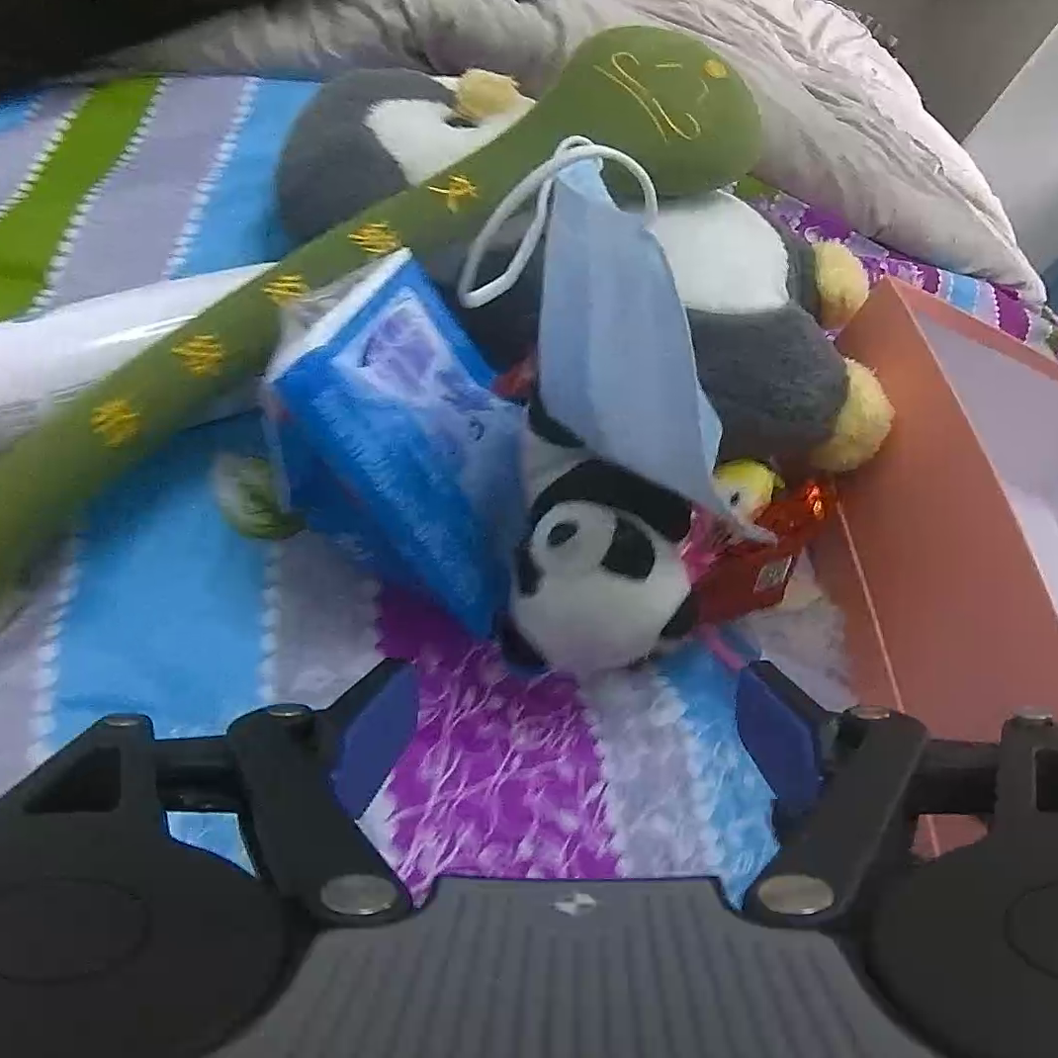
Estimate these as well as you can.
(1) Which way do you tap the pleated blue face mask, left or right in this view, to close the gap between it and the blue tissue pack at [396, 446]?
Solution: left
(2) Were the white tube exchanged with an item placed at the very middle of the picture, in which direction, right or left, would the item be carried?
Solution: left
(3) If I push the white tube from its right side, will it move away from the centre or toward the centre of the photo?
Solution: away from the centre
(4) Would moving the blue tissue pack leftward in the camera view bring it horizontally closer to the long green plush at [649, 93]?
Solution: no
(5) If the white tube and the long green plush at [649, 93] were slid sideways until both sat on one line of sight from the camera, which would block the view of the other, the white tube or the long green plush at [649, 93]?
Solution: the white tube
